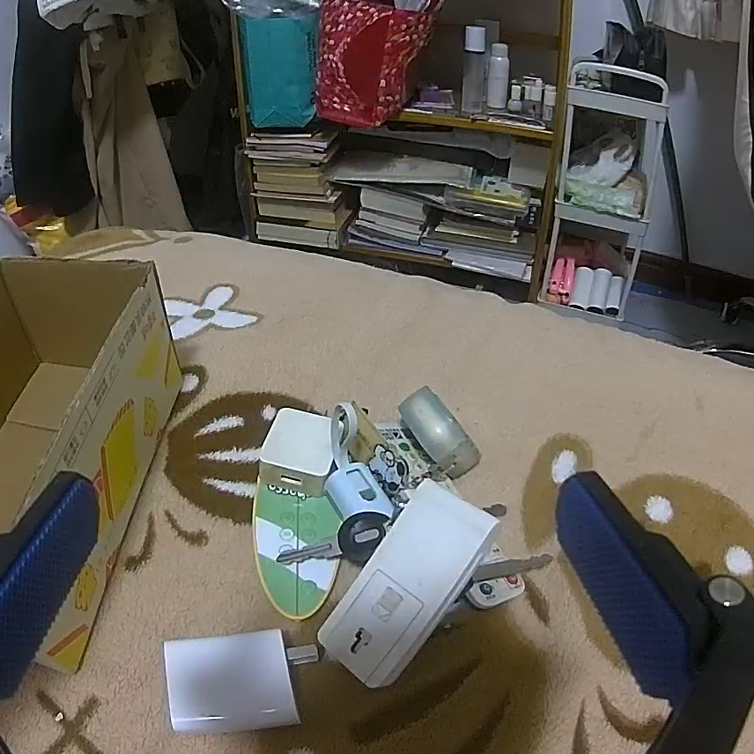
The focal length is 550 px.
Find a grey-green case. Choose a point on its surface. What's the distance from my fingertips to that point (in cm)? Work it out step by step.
Where the fingertips would meet: pixel (333, 468), depth ≈ 12.9 cm
Grey-green case: pixel (439, 430), depth ≈ 32.5 cm
Forward = object depth - fingertip depth = 32.5 - 12.9 = 19.6 cm
Right of the fingertips ≈ 6.7 cm
Down from the fingertips ≈ 3.2 cm
Distance = √(forward² + right² + down²) = √(19.6² + 6.7² + 3.2²) = 21.0 cm
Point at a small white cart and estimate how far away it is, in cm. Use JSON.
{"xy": [602, 192], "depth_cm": 95.3}
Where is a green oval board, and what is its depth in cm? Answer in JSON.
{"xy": [294, 549], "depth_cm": 29.6}
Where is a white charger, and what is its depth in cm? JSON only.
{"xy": [232, 681], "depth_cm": 22.0}
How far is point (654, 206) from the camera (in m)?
1.163
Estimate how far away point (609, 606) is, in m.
0.076
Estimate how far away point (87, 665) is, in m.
0.240
